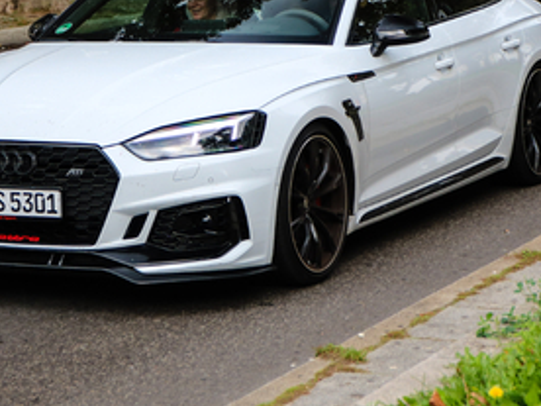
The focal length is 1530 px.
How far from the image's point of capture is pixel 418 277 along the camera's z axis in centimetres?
662

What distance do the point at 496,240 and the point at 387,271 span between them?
0.82 metres

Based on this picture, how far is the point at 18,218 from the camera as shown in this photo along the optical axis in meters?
5.86

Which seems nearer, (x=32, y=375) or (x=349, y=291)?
(x=32, y=375)

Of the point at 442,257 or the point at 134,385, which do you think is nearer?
the point at 134,385

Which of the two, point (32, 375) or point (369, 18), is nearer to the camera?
point (32, 375)

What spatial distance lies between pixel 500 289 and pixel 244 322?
98 cm

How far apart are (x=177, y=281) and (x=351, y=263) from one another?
3.98 feet

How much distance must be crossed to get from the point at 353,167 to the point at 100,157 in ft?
4.28

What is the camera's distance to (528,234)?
24.4ft

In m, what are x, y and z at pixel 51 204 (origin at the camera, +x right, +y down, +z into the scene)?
(-0.84, 0.01, 5.82)

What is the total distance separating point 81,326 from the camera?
5861 mm

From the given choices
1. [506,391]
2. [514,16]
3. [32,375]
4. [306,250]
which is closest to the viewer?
[506,391]

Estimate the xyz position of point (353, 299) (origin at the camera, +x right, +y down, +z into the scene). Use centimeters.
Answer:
(34, 39, 625)

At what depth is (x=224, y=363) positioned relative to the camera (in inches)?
212

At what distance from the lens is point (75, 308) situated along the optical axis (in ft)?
20.0

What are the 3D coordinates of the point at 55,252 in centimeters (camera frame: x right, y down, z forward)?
(-83, 19, 586)

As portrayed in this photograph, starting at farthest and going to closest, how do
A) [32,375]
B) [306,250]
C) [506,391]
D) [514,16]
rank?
[514,16] → [306,250] → [32,375] → [506,391]

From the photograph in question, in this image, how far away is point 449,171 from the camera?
7.54 meters

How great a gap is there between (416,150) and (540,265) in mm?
1307

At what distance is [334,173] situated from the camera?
21.1 ft

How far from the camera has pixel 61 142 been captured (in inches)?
228

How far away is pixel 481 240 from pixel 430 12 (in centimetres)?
117
